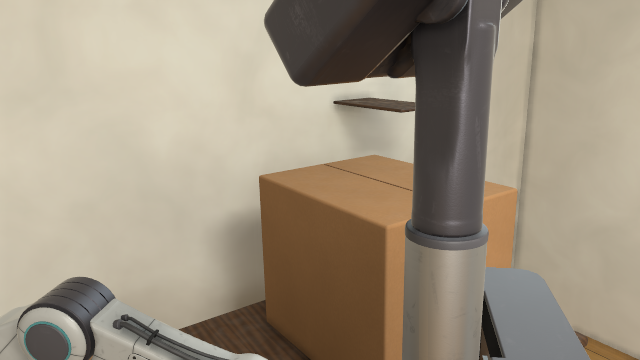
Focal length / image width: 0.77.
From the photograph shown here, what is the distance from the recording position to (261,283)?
1977mm

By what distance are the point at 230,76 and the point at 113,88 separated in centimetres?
39.2

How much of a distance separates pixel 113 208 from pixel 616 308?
2.49 meters

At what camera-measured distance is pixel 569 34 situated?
8.318ft

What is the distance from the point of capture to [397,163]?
60.55 inches

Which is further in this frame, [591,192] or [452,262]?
[591,192]

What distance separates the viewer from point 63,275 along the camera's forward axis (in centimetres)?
153.7

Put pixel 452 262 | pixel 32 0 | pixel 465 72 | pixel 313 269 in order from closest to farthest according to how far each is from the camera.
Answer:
1. pixel 465 72
2. pixel 452 262
3. pixel 313 269
4. pixel 32 0

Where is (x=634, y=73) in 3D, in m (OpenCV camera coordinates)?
(1.478, -0.500, 2.319)

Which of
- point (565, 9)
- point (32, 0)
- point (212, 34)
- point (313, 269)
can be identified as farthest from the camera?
point (565, 9)

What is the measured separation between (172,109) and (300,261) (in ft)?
2.30

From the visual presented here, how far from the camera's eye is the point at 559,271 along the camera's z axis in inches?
110.29

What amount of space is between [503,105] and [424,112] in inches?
101.00

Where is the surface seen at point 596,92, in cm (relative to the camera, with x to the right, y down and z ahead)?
(138.6, -43.9, 247.4)

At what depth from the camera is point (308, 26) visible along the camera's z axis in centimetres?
27.1

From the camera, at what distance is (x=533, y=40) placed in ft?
8.85

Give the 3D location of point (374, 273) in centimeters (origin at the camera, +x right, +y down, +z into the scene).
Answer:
(11.7, 20.1, 105.9)

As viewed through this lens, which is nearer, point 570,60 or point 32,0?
point 32,0

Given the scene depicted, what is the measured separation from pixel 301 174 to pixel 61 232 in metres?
0.76

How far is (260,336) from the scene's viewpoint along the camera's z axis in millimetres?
1480

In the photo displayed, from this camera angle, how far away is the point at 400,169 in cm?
146.2

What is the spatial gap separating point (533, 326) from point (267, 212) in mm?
999
